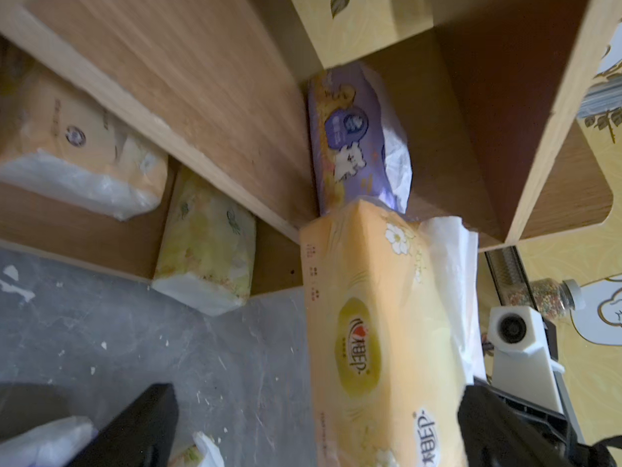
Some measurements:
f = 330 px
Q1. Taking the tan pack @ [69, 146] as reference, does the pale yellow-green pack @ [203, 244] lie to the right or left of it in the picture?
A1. right

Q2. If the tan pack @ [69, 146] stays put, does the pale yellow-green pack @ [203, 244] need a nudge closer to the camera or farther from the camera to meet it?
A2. closer

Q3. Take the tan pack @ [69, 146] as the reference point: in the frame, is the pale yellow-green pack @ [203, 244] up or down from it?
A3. down

